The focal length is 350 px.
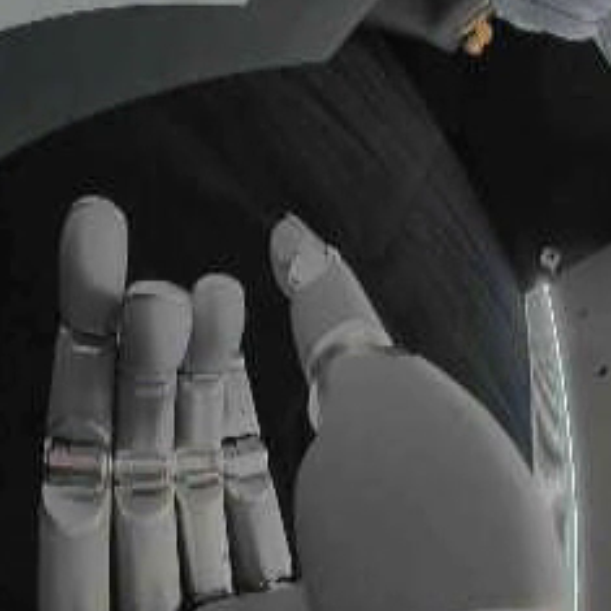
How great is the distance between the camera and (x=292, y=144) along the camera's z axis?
1.052 m

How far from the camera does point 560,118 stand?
1.944 meters

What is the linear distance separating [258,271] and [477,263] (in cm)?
151.7

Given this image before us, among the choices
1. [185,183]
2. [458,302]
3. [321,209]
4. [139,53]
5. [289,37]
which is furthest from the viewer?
[458,302]

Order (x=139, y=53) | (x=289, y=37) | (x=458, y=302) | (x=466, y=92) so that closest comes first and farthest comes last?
1. (x=139, y=53)
2. (x=289, y=37)
3. (x=458, y=302)
4. (x=466, y=92)

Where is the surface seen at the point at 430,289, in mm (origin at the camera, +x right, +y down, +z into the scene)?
(495, -60, 1356)

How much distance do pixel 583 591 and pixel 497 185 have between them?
7.126 ft

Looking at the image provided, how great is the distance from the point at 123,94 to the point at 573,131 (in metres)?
2.719

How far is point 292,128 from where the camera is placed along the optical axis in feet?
3.549

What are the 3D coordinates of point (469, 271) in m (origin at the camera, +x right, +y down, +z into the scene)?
(0.855, -0.163, 1.739)

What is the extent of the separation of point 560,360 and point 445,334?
151.6cm

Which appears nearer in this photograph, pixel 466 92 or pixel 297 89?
pixel 297 89

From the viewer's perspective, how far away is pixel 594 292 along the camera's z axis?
7.009 feet

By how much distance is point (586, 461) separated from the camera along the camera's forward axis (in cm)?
159.3

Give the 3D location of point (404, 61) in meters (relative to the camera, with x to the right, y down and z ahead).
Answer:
(0.655, -1.326, 2.142)

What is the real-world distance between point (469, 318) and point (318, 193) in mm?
938

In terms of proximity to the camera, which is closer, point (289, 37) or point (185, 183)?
point (289, 37)

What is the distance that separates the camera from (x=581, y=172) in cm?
206.2

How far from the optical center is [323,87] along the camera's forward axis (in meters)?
1.316

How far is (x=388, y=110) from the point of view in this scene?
1.679 metres

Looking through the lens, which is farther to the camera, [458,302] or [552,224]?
[552,224]

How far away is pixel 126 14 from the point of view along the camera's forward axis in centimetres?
24.1

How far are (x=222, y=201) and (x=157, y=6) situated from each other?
0.541 m
